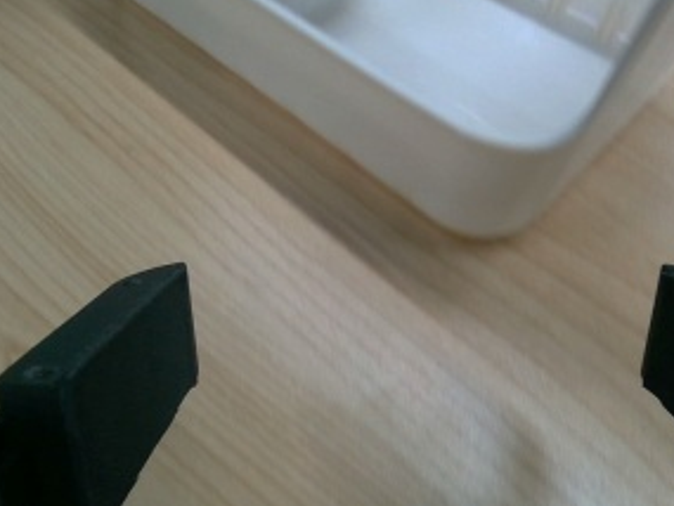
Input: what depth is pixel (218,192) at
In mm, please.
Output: 172 millimeters
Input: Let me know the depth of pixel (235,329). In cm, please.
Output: 14.5 centimeters
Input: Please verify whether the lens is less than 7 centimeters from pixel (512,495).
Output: no
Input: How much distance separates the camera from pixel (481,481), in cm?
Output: 12.1 centimeters
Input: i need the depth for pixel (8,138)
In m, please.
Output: 0.188 meters
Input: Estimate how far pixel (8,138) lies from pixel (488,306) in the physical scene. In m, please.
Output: 0.173 meters
